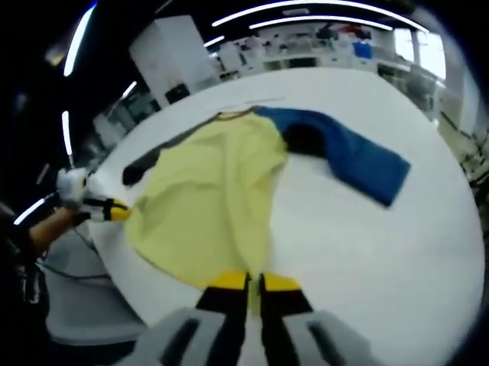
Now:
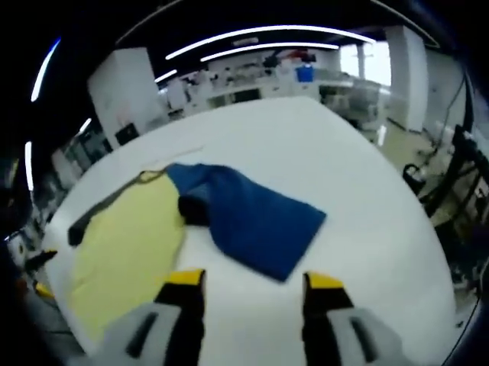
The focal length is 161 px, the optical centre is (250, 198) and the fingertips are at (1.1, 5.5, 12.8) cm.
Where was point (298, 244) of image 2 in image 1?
[395, 181]
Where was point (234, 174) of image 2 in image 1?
[329, 118]
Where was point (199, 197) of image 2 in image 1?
[314, 126]
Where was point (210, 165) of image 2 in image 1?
[299, 109]
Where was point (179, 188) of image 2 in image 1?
[274, 123]
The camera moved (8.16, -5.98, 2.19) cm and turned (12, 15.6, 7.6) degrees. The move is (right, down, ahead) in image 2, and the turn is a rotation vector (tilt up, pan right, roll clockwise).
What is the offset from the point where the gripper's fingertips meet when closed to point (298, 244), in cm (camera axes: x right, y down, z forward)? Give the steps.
In image 1: (395, 181)
Lens distortion: too large to triangulate
Estimated depth ~ 16.4 cm
Right of the camera ~ 5.2 cm
Down from the camera ~ 5.0 cm
Offset = (right, down, depth) - fingertips = (5.2, 5.0, 16.4) - (1.1, 5.5, 12.8) = (4.1, -0.5, 3.6) cm
Is that point where the fingertips would close? no
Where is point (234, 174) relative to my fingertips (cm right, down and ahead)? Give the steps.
In image 1: (329, 118)
Lens distortion: too large to triangulate
Estimated depth ~ 27.4 cm
Right of the camera ~ -2.9 cm
Down from the camera ~ -4.1 cm
Offset = (right, down, depth) - fingertips = (-2.9, -4.1, 27.4) - (1.1, 5.5, 12.8) = (-4.0, -9.6, 14.6) cm
Is that point where the fingertips would close? no
